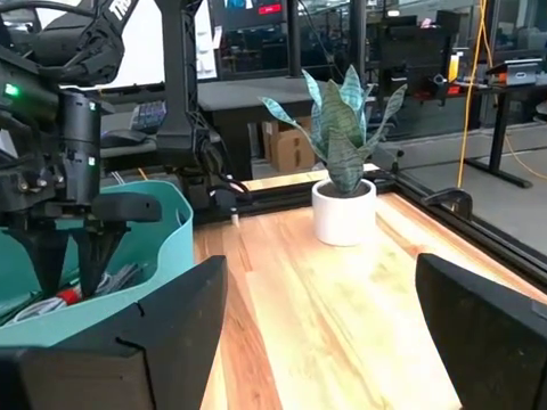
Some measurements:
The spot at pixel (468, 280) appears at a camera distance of eighty-two millimetres.
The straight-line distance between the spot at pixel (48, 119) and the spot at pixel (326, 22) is three thousand three hundred fifty-nine millimetres.
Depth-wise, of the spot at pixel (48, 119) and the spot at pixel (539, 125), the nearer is the spot at pixel (48, 119).
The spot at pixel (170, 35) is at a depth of five hundred fifty-two millimetres.
